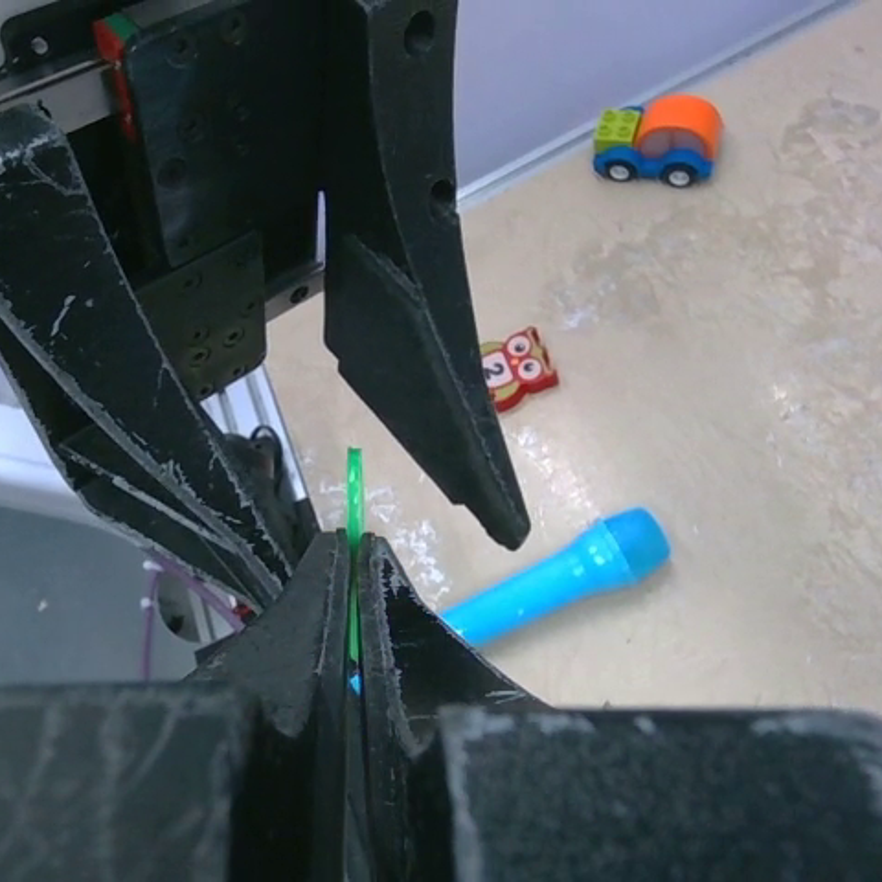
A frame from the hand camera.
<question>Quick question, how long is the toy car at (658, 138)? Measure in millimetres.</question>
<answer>Probably 95 mm.</answer>
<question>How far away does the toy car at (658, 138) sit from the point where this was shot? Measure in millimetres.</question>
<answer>633 mm.</answer>
